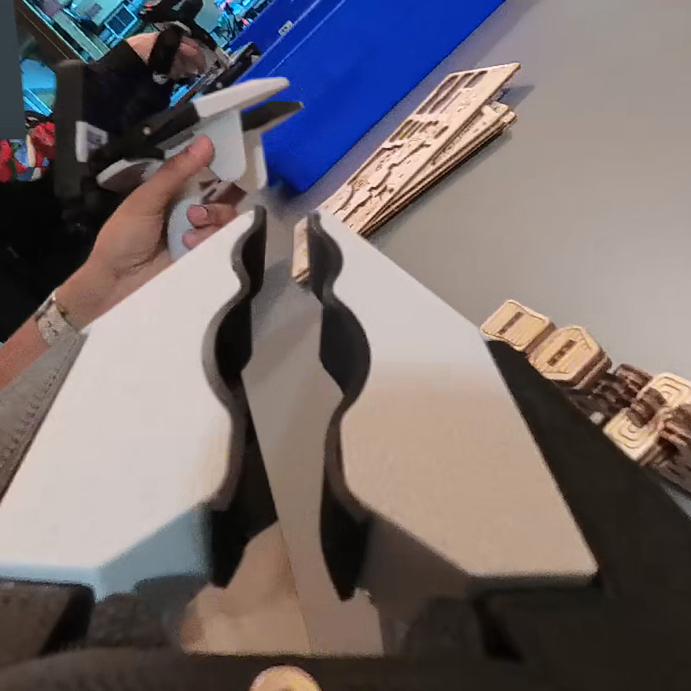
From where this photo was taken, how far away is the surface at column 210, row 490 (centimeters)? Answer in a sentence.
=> The range from the camera to the surface at column 210, row 490 is 7 cm.
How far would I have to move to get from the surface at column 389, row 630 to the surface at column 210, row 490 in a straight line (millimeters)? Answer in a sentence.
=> Measured point to point, the surface at column 389, row 630 and the surface at column 210, row 490 are 152 mm apart.
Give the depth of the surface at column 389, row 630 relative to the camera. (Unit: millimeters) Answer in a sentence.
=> The camera is separated from the surface at column 389, row 630 by 206 mm.
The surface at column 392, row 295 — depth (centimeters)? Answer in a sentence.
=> The distance from the camera to the surface at column 392, row 295 is 10 cm.
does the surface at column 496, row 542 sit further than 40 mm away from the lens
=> Yes
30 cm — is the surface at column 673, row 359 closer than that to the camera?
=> Yes
